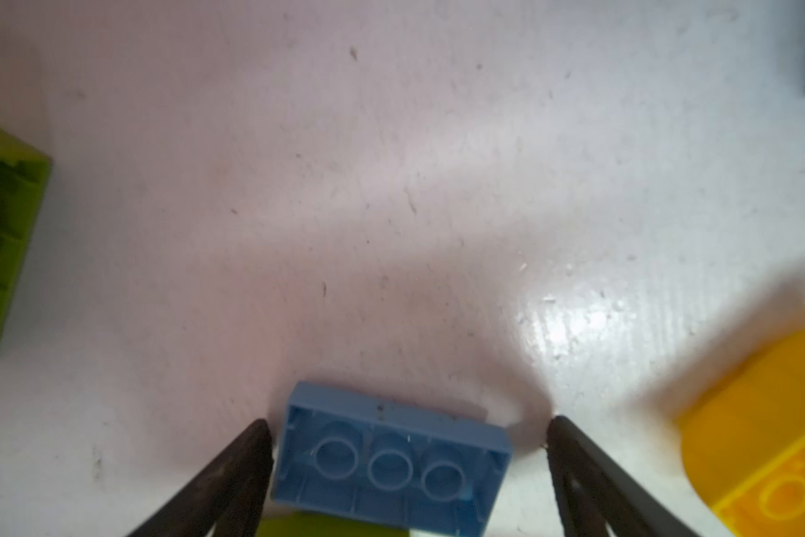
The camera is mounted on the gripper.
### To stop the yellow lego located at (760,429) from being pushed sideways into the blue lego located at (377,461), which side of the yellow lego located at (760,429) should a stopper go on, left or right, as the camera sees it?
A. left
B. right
A. left

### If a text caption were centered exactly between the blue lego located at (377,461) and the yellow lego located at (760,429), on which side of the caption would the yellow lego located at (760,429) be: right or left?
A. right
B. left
A. right

